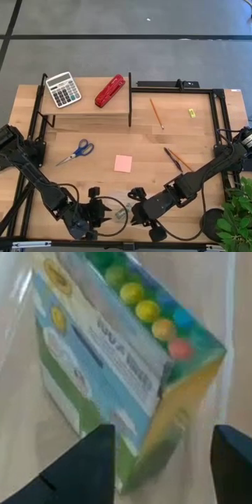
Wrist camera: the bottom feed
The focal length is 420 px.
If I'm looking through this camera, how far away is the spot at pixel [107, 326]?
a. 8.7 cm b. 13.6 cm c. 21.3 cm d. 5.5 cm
b. 13.6 cm
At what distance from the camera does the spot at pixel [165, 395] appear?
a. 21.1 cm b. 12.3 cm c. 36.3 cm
b. 12.3 cm
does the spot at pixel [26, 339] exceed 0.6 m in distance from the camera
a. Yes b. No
b. No
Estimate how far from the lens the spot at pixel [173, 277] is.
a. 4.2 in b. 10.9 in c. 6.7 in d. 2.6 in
b. 10.9 in
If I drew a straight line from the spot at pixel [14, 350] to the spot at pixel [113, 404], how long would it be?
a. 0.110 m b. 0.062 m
a. 0.110 m
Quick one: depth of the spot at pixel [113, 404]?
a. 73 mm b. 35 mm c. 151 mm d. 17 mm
c. 151 mm
